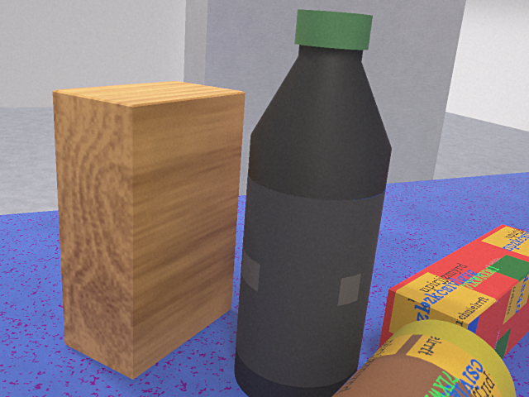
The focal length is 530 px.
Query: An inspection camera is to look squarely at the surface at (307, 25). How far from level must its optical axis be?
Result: Approx. 0°.
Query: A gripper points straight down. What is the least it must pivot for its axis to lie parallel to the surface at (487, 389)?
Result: Approx. 46°.
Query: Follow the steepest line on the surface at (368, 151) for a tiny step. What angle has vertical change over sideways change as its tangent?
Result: Approx. 63°.
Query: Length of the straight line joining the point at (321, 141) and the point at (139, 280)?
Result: Approx. 103mm.
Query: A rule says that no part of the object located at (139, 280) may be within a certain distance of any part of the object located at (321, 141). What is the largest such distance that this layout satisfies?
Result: Approx. 29mm.
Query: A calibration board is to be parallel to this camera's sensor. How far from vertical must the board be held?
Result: Approx. 18°.
